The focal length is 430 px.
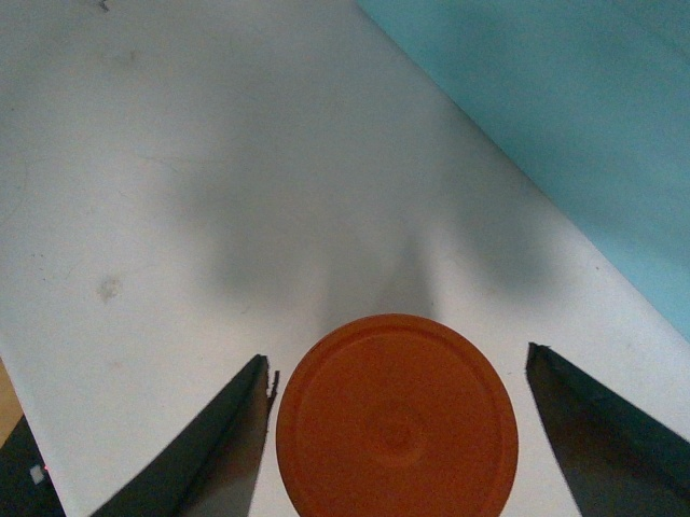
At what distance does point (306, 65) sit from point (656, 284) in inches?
6.73

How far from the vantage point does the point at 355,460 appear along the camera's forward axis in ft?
0.260

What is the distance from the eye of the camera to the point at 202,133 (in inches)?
7.70

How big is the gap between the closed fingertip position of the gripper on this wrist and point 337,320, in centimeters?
6.7

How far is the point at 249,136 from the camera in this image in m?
0.193

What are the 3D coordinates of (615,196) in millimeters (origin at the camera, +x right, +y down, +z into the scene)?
(85, -21, 134)

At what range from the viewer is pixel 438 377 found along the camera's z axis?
83mm

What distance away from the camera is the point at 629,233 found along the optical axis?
0.140 m

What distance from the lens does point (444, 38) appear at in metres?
0.155

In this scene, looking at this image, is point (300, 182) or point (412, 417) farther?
point (300, 182)

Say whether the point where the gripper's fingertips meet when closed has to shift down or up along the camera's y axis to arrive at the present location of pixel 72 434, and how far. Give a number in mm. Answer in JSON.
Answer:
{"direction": "down", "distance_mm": 43}

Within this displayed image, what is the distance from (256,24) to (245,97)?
0.043 meters

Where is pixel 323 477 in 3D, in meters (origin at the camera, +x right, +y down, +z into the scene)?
(-0.004, 0.040, 0.079)

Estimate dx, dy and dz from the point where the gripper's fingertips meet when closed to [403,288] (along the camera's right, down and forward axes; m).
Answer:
(0.015, -0.013, 0.068)

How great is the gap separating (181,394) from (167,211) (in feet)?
0.254

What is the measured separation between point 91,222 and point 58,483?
0.104 m

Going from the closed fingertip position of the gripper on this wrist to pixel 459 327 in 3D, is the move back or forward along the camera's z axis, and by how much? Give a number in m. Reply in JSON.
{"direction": "forward", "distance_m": 0.063}

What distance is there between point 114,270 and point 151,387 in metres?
0.052

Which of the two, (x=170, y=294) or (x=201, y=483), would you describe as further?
(x=170, y=294)

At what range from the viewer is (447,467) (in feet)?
0.256

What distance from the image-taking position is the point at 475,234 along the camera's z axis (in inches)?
6.83

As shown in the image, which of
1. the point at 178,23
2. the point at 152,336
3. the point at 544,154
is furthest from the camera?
the point at 178,23

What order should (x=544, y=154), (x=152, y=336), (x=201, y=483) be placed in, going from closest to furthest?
1. (x=201, y=483)
2. (x=544, y=154)
3. (x=152, y=336)

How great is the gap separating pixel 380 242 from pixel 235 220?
0.203ft

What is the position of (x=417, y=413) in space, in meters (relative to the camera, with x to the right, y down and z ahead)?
(0.014, 0.028, 0.081)

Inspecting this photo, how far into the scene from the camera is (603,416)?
7.4 cm
